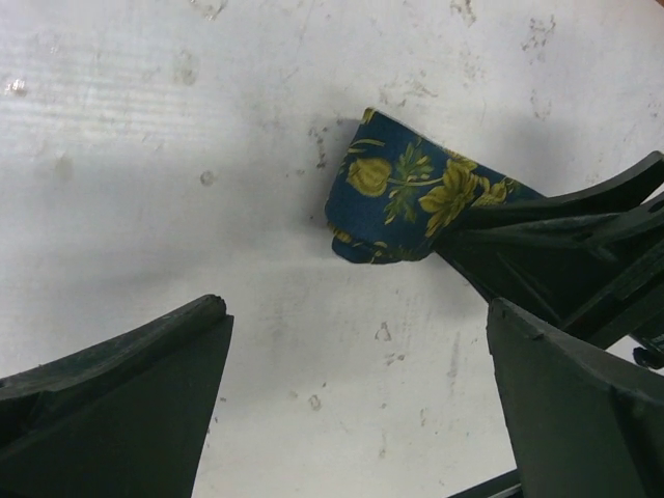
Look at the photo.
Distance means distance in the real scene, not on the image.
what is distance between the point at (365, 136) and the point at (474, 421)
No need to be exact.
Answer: 248 mm
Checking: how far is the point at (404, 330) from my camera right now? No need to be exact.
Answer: 293 mm
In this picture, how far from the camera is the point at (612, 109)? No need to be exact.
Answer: 352 mm
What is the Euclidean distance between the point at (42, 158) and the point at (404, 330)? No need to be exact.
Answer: 214 mm
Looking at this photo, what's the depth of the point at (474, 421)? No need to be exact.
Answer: 342 mm
